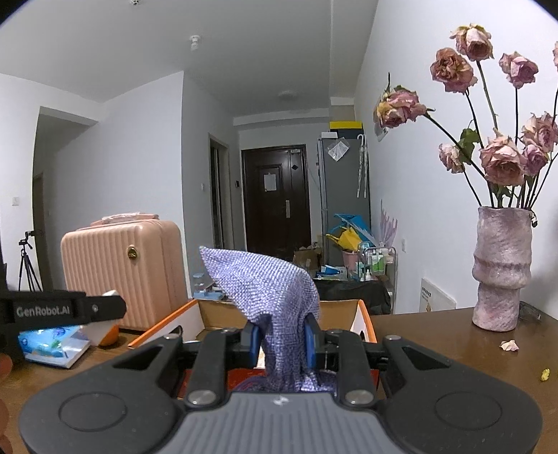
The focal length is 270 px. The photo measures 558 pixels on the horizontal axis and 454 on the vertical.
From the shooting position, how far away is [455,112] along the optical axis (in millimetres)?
834

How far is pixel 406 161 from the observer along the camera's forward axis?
1553 mm

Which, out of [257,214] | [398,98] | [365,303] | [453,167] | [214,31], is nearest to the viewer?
[398,98]

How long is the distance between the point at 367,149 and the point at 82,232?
2814 mm

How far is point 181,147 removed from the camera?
267.4 cm

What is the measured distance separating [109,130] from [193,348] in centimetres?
365.2

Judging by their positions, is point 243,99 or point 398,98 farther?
point 243,99

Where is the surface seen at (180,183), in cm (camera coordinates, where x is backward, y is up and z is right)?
(-268.0, 47.1, -103.5)

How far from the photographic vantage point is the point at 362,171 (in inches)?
112.59

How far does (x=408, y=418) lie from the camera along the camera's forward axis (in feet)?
0.134

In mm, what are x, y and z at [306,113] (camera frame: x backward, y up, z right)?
(-4313, 1966, 459)

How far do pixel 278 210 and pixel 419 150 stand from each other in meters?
3.601

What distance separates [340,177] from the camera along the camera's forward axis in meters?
2.904

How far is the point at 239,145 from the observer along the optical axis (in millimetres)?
4778

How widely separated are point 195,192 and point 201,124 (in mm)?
934

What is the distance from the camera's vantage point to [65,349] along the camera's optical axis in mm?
321

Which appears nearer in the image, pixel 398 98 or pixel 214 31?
pixel 398 98

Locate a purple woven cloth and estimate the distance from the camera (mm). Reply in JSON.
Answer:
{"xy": [267, 287], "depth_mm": 121}
